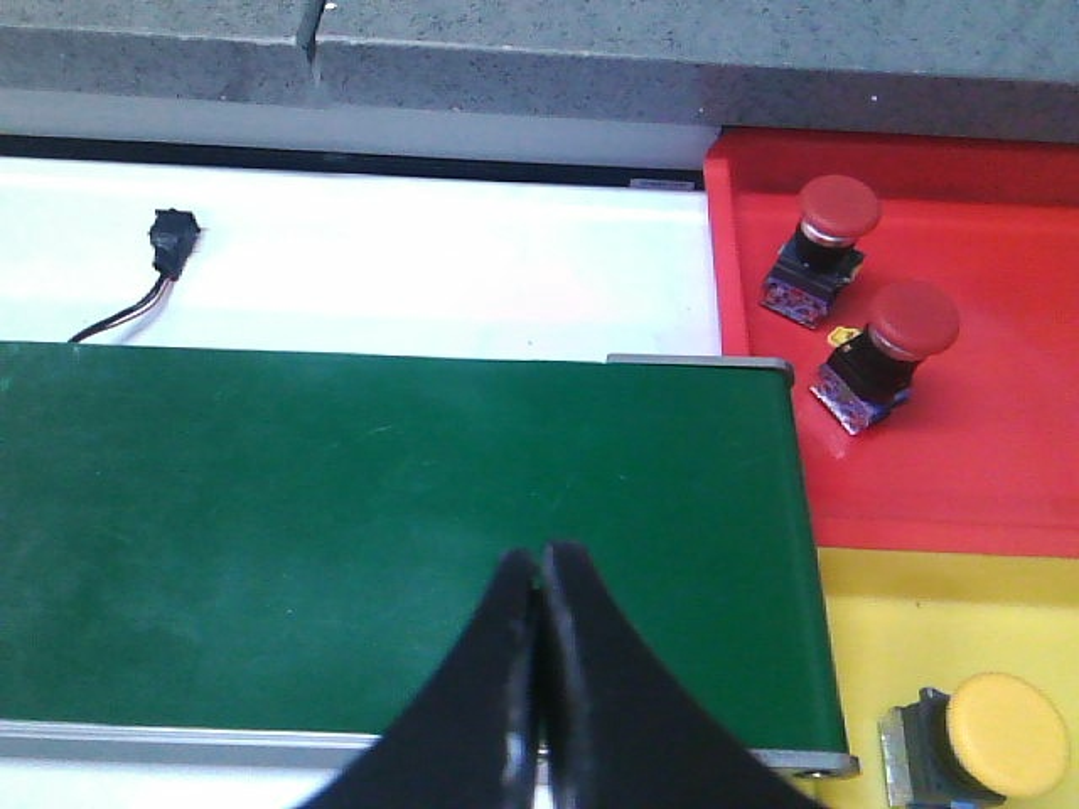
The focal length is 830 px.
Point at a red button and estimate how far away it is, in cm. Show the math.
Location: (840, 206)
Opposite edges: (799, 195), (879, 218)
Size in pixels = √((879 − 799)² + (218 − 195)²) = 83 px
Actual size ≈ 3.7 cm
Depth = focal length × actual size ÷ size in pixels = 830 × 3.7 ÷ 83 = 37.0 cm
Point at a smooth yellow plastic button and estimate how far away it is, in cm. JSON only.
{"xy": [1005, 728], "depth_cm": 26.5}
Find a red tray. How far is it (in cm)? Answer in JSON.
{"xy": [968, 471], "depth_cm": 39.7}
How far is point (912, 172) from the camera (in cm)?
47.3
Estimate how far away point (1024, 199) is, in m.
0.49
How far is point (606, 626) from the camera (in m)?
0.09
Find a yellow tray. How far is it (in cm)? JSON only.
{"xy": [919, 619], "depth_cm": 36.1}
